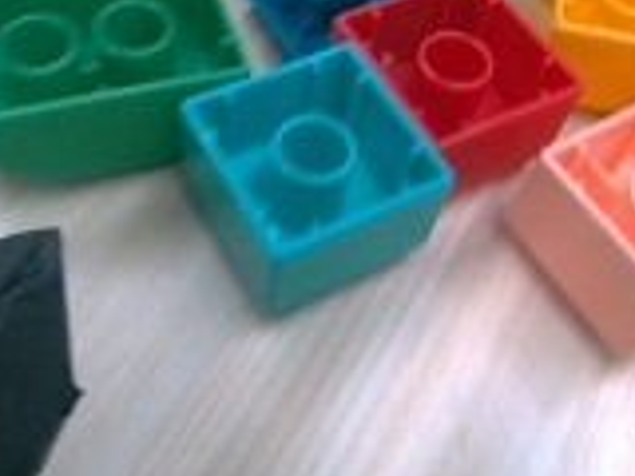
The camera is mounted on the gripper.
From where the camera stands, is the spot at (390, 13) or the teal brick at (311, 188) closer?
the teal brick at (311, 188)

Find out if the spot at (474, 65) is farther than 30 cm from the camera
no

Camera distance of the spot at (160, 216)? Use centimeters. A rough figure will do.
15 cm

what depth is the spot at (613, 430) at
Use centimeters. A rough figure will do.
14 cm

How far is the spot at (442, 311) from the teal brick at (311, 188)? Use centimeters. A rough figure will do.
3 cm

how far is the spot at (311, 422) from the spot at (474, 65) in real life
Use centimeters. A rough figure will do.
7 cm

